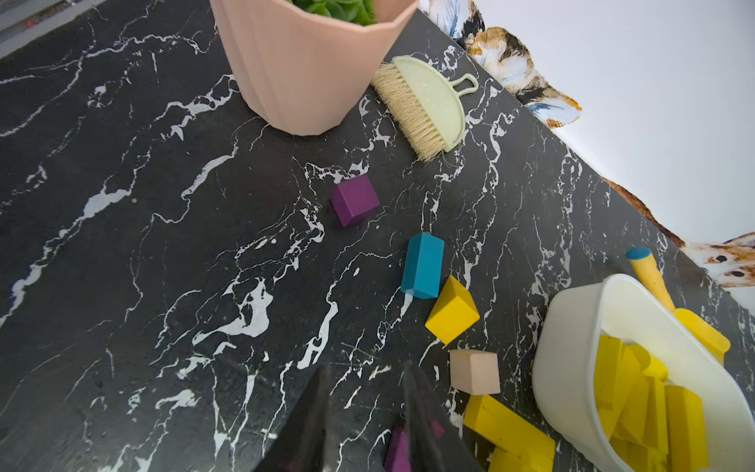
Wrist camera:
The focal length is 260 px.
<question>Turn the picture a full 360 degrees. Is the purple block at (x=355, y=200) now to the right or left of the tan cube at (x=476, y=379)?</question>
<answer>left</answer>
<question>Suppose the robot picks up the tan cube at (x=476, y=379), then the purple block at (x=355, y=200). Which way does its hand move between the picks, left or right?</question>
<answer>left</answer>
<question>If someone viewed this photo upside down, would the small yellow block at (x=454, y=315) look lower than the purple block at (x=355, y=200) to them?</question>
<answer>no</answer>
